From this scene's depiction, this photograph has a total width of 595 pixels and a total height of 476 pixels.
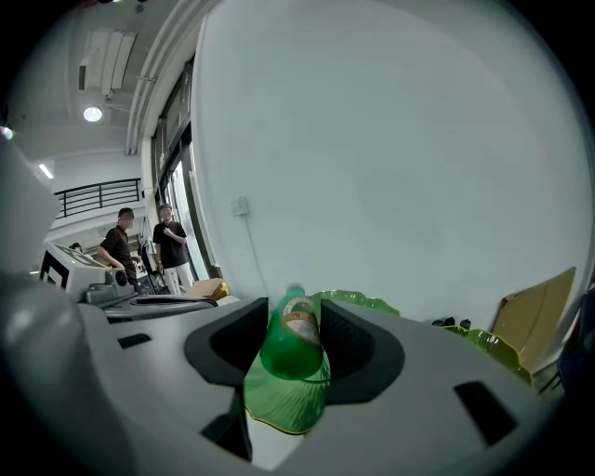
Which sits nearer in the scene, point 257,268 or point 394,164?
point 394,164

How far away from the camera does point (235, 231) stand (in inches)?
29.07

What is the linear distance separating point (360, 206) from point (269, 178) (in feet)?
1.218

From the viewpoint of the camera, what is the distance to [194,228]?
159.4 cm

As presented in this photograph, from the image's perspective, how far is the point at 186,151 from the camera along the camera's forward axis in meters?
1.487

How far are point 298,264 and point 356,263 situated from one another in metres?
0.232

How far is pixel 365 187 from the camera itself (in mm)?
386

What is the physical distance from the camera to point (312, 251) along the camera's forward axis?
53.1 centimetres

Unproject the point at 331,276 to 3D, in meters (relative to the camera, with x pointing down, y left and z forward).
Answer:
(0.165, -0.143, 0.513)

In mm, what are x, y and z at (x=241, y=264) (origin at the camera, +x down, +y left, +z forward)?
(181, 308, 780)

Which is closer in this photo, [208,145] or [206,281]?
[208,145]

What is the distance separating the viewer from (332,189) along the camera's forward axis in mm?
439

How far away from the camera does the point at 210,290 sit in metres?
0.815

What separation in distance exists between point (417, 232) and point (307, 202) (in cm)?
37.3

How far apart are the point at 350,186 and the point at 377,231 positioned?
16.7 cm

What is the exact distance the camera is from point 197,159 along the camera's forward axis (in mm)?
781

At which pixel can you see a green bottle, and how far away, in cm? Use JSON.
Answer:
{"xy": [292, 339], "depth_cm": 7.3}

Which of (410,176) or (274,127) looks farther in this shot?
(274,127)
